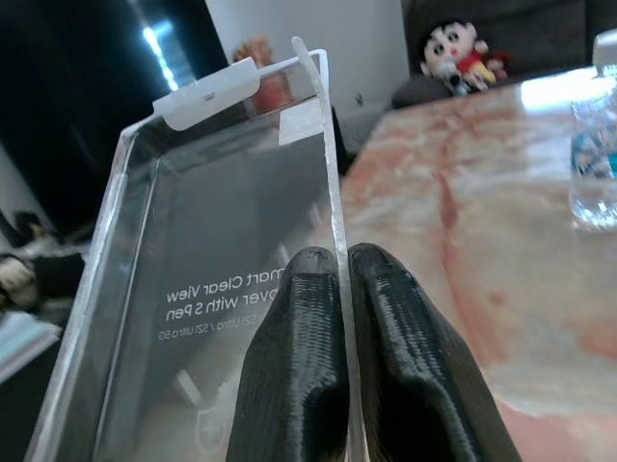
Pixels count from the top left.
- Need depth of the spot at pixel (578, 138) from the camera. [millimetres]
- 291 millimetres.
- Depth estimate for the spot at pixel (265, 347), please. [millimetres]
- 62 millimetres.
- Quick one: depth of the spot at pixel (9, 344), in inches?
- 26.6 inches.
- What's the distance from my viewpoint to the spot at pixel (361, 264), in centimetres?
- 7.9 centimetres.
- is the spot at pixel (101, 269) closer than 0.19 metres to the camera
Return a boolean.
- True
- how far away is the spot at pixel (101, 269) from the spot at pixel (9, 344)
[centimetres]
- 74.3 centimetres.
